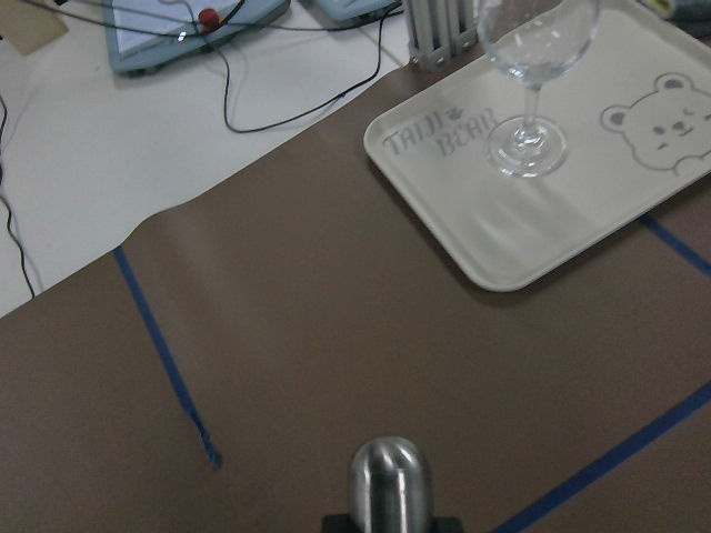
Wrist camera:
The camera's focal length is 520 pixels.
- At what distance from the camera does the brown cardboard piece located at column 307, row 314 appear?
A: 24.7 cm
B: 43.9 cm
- B
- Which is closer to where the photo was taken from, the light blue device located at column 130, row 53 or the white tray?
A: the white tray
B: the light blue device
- A
